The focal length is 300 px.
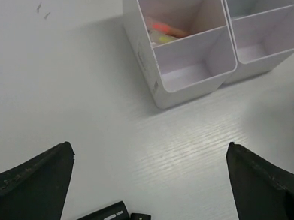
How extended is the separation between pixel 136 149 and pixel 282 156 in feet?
0.65

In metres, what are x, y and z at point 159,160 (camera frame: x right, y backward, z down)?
(0.016, -0.371, 0.065)

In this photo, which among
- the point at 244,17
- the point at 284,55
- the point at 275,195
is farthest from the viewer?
the point at 284,55

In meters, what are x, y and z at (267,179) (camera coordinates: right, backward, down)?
(0.039, -0.093, 0.023)

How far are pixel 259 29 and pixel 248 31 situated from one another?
18 millimetres

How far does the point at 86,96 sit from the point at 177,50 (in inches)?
5.23

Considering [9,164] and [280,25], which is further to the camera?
[280,25]

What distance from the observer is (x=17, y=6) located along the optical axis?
1.364ft

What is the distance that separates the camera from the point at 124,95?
392 mm

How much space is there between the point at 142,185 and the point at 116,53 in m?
0.18

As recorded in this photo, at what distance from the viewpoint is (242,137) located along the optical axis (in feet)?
1.28

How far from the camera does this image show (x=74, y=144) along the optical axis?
14.51 inches

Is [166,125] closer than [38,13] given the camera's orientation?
Yes

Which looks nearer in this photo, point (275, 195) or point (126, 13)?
point (275, 195)

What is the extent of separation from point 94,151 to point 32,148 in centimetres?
7.5

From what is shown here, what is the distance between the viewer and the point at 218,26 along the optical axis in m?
0.35

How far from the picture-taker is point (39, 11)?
0.42m

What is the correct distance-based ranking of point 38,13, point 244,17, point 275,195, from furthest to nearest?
point 38,13 > point 244,17 > point 275,195

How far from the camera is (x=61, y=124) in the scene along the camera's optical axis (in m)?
0.37

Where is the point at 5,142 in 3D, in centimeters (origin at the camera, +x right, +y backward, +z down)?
(-17.0, -36.2, 3.9)

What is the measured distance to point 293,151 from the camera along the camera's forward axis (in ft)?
1.28

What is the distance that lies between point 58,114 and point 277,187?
32.9 cm

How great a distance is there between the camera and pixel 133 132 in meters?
0.38
